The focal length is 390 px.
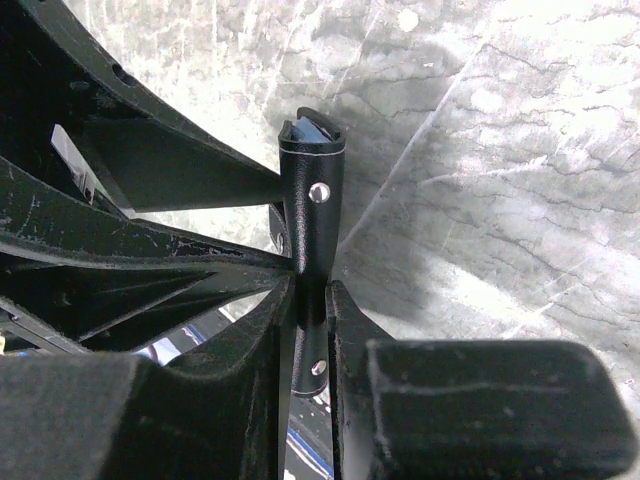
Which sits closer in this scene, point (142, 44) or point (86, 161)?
point (86, 161)

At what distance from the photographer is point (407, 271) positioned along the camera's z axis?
0.174 m

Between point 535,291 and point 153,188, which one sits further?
point 153,188

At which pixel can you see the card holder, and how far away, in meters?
(312, 190), 0.126 meters

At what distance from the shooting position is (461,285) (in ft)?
0.516

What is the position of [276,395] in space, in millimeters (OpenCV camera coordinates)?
(-12, 36, 89)

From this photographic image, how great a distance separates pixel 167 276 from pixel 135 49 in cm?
21.5

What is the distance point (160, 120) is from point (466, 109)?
108 mm

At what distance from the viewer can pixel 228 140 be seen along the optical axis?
233 millimetres

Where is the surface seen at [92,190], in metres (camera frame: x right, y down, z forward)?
(-0.099, -0.020, 0.163)

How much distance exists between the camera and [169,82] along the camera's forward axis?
0.257m

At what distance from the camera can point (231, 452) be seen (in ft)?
0.199

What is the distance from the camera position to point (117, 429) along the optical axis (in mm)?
31

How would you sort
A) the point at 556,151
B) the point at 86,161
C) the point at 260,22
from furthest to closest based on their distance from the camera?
the point at 260,22 > the point at 86,161 > the point at 556,151

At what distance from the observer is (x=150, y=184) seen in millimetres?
166

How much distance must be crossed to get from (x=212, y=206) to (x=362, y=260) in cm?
7.6

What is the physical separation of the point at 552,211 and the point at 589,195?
1.1 centimetres

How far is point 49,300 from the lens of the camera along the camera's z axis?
0.115 m
